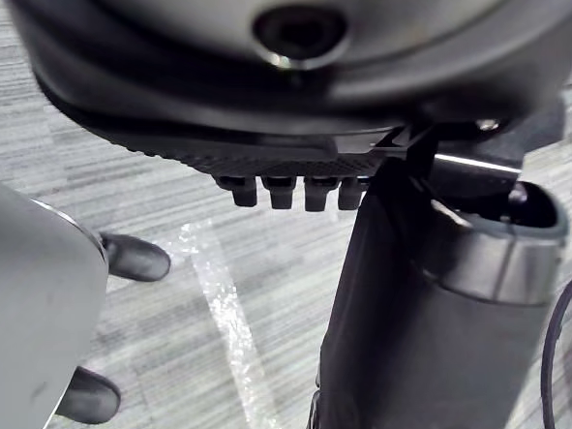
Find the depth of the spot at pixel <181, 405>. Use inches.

21.7 inches

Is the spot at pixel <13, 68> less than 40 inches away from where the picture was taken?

yes

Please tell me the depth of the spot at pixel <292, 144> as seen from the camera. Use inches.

2.6 inches

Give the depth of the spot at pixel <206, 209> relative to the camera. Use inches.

23.6 inches

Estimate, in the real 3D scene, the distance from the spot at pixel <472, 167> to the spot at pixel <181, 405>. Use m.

0.669 meters

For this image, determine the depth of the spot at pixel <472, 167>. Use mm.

57 millimeters

